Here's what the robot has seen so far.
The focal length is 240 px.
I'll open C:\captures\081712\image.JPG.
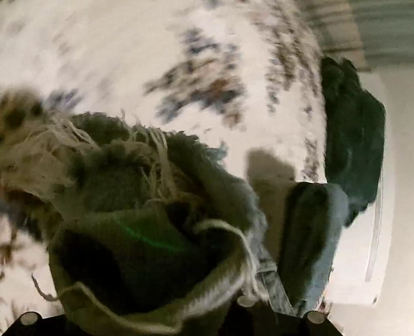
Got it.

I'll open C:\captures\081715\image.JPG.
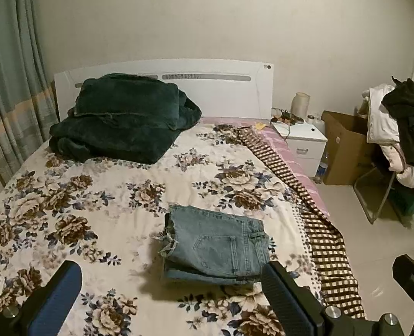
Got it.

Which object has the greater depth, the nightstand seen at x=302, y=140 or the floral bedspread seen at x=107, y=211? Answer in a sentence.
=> My answer is the nightstand.
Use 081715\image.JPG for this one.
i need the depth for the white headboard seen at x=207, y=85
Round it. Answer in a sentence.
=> I'd say 73 in.
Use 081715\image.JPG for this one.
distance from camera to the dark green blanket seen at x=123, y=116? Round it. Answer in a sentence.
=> That's 57 in.
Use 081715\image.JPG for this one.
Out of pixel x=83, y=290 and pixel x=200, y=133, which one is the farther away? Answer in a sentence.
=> I think pixel x=200, y=133.
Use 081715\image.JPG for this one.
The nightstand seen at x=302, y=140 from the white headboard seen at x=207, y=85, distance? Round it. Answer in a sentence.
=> It's about 37 in.
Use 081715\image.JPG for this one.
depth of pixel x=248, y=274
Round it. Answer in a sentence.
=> It's about 26 in away.
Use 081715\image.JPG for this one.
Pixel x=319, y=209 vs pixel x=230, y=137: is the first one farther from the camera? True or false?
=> false
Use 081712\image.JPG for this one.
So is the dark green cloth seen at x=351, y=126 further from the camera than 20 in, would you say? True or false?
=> true
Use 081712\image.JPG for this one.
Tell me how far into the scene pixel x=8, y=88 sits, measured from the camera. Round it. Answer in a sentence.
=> The depth is 6 in.
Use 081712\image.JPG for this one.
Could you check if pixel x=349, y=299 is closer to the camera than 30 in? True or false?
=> false
